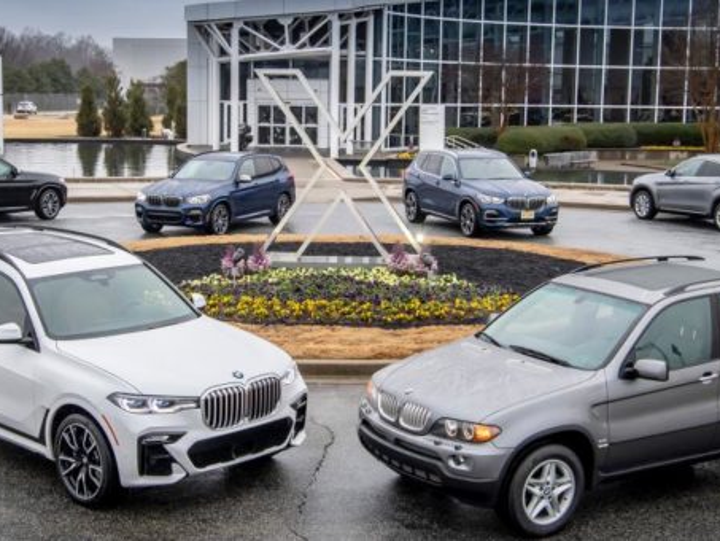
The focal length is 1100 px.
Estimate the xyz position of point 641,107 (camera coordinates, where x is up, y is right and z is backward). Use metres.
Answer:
(8.69, 15.00, -58.51)

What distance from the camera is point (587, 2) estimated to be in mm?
57946

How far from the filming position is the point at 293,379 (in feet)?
26.2

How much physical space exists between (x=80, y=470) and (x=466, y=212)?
1492 cm

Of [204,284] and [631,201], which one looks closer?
[204,284]

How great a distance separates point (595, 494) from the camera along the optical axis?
25.4 ft

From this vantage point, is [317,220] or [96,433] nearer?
[96,433]

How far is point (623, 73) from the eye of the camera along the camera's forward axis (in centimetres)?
5870

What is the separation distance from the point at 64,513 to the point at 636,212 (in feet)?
67.2

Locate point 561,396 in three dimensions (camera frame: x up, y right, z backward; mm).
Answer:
(-795, 1270, -6903)

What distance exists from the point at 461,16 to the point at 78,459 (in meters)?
50.1

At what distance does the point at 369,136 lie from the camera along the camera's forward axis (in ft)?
170

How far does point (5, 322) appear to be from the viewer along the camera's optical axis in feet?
26.5

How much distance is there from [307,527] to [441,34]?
161ft

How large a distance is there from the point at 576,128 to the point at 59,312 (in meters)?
45.3

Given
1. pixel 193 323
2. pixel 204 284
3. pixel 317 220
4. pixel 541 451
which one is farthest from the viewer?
pixel 317 220

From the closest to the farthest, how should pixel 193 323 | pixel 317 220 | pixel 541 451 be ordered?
pixel 541 451
pixel 193 323
pixel 317 220

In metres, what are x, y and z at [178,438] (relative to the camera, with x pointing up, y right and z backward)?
(-1.08, -1.17, -7.09)

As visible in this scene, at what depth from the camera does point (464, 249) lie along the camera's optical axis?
59.5ft

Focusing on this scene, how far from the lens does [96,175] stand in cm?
3709

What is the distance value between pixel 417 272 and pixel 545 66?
140ft

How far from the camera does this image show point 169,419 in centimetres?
708
